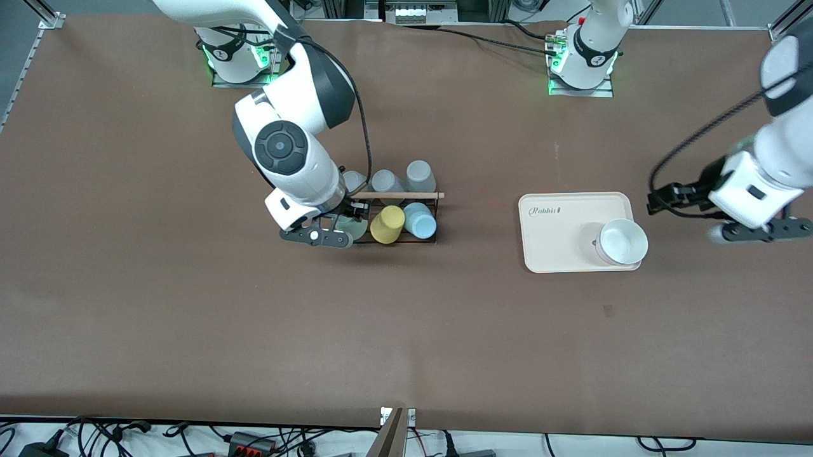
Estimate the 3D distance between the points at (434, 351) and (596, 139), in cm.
76.4
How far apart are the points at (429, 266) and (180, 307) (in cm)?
64.2
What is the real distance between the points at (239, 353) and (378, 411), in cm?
36.7
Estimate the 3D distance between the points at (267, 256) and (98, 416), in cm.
52.3
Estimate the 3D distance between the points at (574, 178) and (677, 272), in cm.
35.8
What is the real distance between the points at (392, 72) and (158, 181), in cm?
74.9
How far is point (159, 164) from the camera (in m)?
1.184
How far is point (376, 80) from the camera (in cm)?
126.2
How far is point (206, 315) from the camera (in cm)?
104.5
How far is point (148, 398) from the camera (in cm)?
98.1
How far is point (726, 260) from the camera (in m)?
1.091
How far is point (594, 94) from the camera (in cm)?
126.2
